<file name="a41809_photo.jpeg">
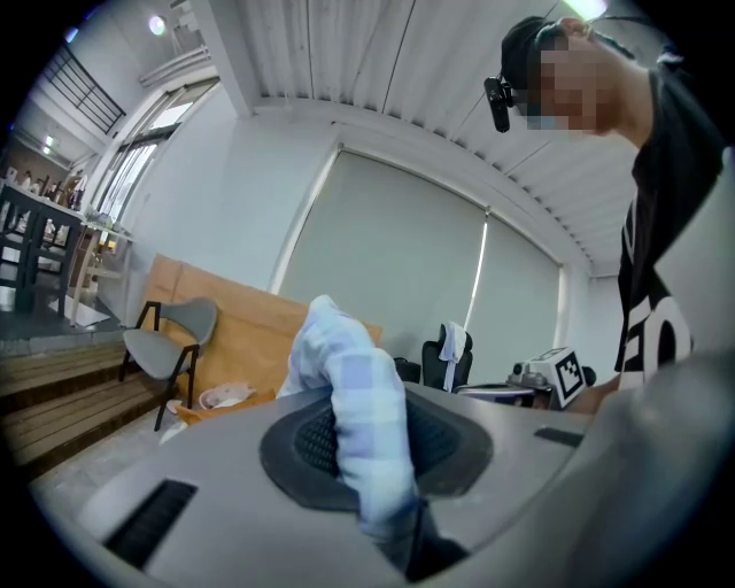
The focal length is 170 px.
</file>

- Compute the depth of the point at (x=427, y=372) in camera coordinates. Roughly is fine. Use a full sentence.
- From the viewpoint of this photo, the point at (x=427, y=372) is 1.1 metres away.
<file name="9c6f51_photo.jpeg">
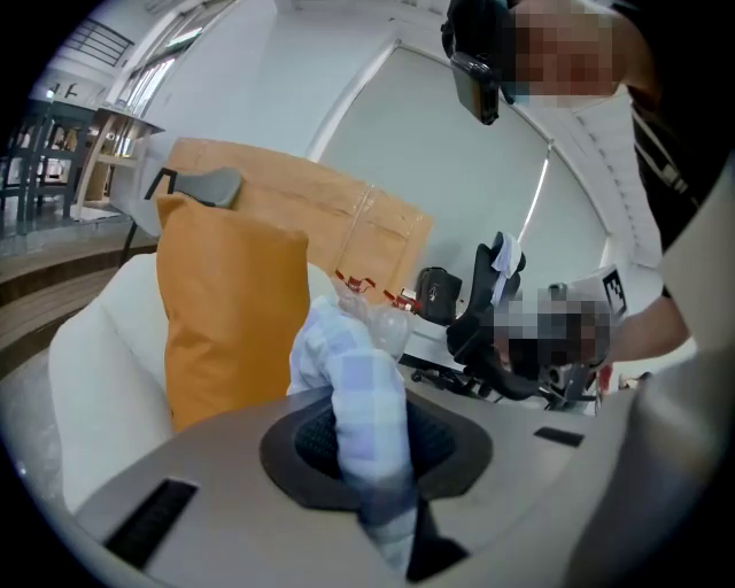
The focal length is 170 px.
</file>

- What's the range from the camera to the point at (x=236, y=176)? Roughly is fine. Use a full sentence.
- The distance between the lens and the point at (x=236, y=176) is 0.7 metres.
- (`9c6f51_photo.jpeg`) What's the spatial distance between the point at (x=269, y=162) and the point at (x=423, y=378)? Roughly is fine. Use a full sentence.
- As the crow flies, the point at (x=269, y=162) to the point at (x=423, y=378) is 1.7 metres.
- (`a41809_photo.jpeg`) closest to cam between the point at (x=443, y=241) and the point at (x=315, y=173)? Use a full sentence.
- From the camera's viewpoint, the closer of the point at (x=443, y=241) and the point at (x=315, y=173) is the point at (x=315, y=173).
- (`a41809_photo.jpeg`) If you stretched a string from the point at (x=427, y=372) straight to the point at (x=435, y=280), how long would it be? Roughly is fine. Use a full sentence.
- A string stretched from the point at (x=427, y=372) to the point at (x=435, y=280) would measure 0.8 metres.
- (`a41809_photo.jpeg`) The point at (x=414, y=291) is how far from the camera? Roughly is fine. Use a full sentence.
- Seen from the camera, the point at (x=414, y=291) lies at a depth of 1.5 metres.
